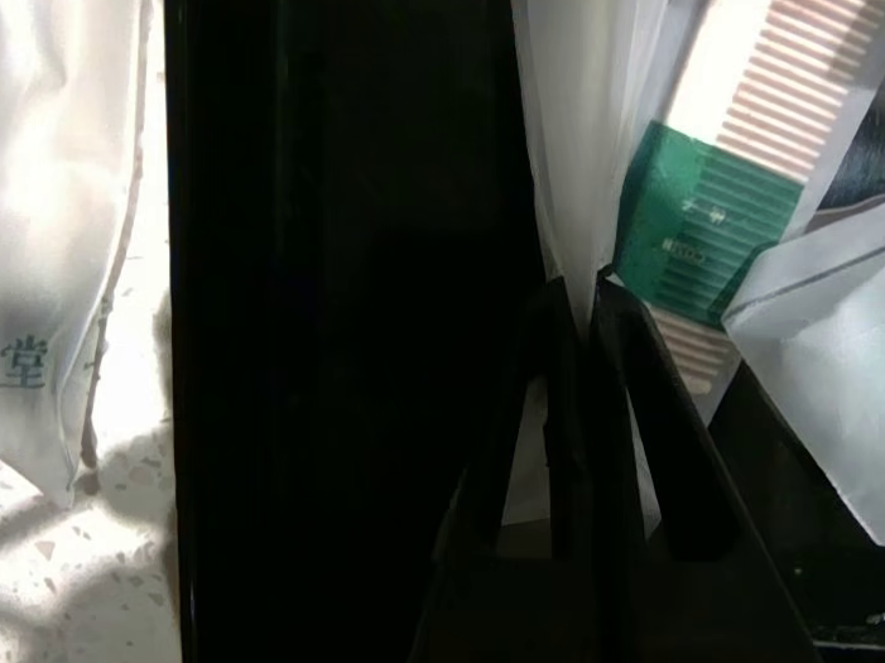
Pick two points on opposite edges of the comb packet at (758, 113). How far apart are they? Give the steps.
True span ≈ 3.6 cm
Edge pixels: (654, 61), (842, 156)
Span in the image = √((842 - 654)² + (156 - 61)²) = 211 px
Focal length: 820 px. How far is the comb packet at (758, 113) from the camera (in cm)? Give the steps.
Distance from the camera = focal length × true span / span in the image = 820 × 3.6 / 211 = 14.0 cm
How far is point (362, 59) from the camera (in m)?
0.143
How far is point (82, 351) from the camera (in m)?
0.155
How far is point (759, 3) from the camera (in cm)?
13.1
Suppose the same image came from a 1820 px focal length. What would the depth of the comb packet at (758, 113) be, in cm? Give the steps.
Distance from the camera = focal length × true span / span in the image = 1820 × 3.6 / 211 = 31.1 cm
